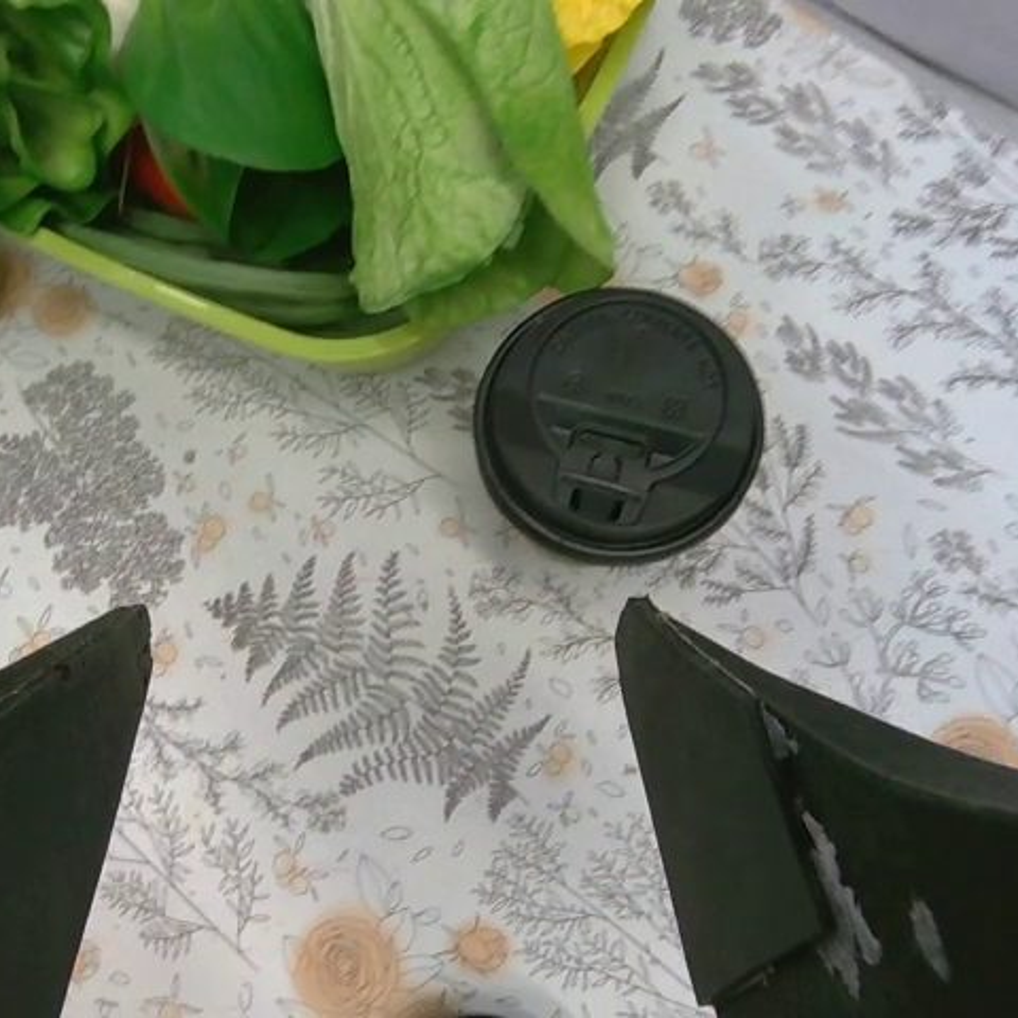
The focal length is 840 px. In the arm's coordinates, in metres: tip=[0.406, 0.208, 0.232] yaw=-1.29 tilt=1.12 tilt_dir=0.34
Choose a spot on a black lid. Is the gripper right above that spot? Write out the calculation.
Black lid: pixel (618, 404)
Going straight down, the gripper lands at: (449, 682)
Error right in the image ≈ 0.059 m
Error up in the image ≈ 0.078 m
Image right, in the arm's axes = (cos(yaw), sin(yaw)) = (cos(-1.29), sin(-1.29)) = (0.277, -0.961)
Image up, in the arm's axes = (-sin(yaw), cos(yaw)) = (0.961, 0.277)
Move = error right × image right + error up × image up = 0.059 × (0.277, -0.961) + 0.078 × (0.961, 0.277) = (0.091, -0.035) m
Target = tip + move = (0.406, 0.208) + (0.091, -0.035) = (0.497, 0.173) m
Distance to move = √(0.091² + (-0.035)²) = 0.097 m
Lined up (within 0.02 m)? 0.097 ≥ 0.02, so no
